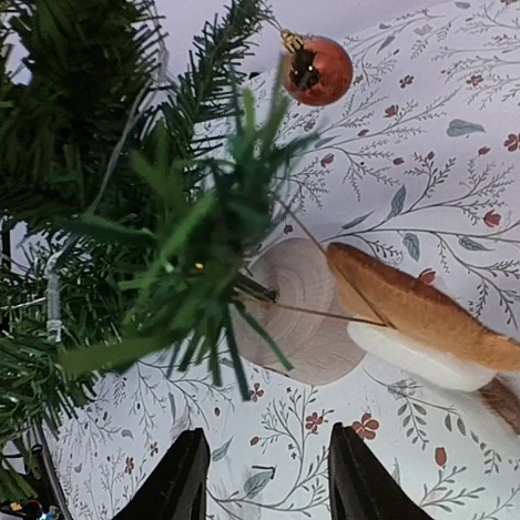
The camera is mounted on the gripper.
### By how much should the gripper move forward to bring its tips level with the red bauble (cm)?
approx. 16.3 cm

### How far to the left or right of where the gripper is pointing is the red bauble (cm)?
3.3 cm to the right

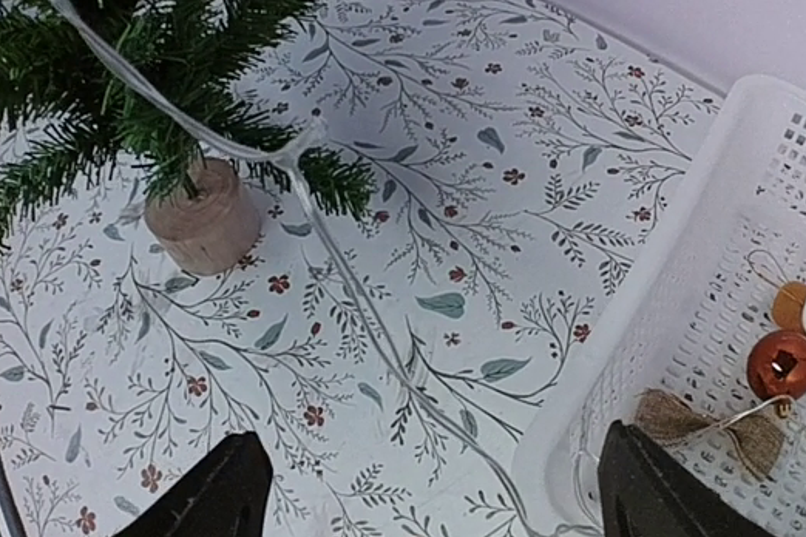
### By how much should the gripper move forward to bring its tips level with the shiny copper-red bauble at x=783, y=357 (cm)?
approx. 12.6 cm

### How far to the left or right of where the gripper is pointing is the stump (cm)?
15.2 cm to the left

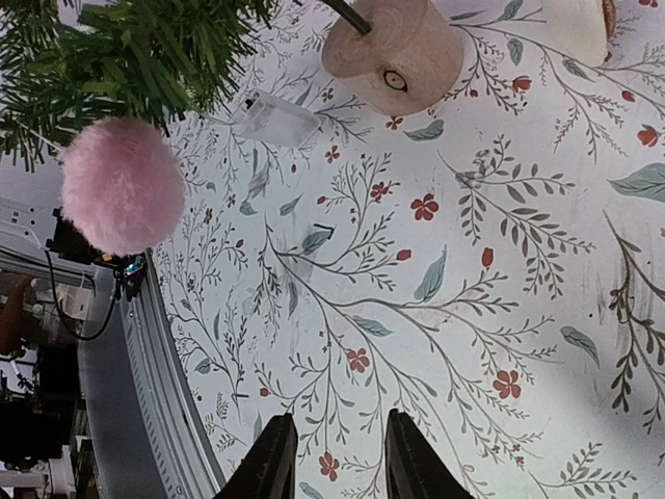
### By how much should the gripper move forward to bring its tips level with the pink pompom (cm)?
approx. 4.1 cm

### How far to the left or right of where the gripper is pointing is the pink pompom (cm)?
7.2 cm to the left

